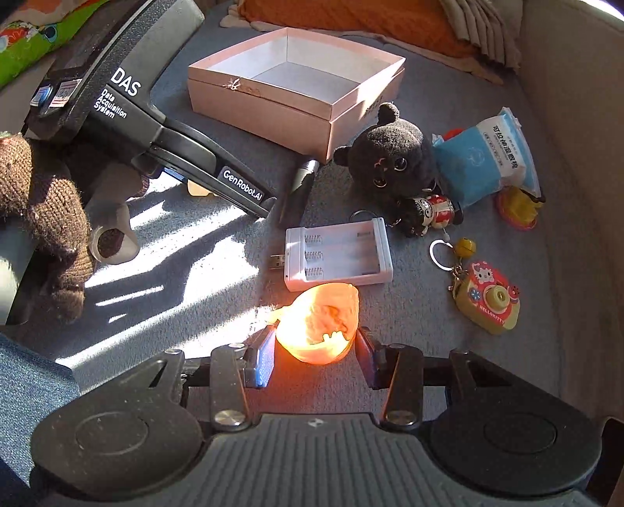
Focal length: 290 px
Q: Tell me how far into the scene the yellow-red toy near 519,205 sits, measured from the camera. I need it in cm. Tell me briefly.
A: Depth: 25.1 cm.
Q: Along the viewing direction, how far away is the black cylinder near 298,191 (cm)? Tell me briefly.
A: Looks like 24.2 cm.
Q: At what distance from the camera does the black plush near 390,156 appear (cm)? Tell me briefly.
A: Roughly 19.5 cm from the viewpoint.
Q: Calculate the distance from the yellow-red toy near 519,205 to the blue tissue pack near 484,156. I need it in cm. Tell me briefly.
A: Best guess: 7.7 cm.
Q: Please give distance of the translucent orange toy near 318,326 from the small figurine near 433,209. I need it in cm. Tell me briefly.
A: Around 15.3 cm, point to point.
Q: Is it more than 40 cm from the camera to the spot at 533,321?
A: no
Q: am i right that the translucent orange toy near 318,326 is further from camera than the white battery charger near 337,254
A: no
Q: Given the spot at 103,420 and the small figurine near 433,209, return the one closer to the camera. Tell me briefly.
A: That would be the spot at 103,420.
